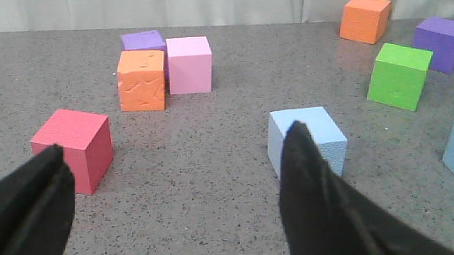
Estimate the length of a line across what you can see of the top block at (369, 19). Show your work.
True span ≈ 7.4 cm
Endpoints: (342, 15), (386, 23)
Span in pixels = √((386 - 342)² + (23 - 15)²) = 45 px
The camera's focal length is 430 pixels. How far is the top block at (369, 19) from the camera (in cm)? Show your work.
Distance = focal length · true span / span in pixels = 430 · 7.4 / 45 = 70.7 cm
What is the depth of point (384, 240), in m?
0.072
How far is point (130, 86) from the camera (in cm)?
56.3
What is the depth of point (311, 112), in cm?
46.5
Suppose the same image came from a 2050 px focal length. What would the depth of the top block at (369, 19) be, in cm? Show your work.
Distance = focal length · true span / span in pixels = 2050 · 7.4 / 45 = 337.1 cm
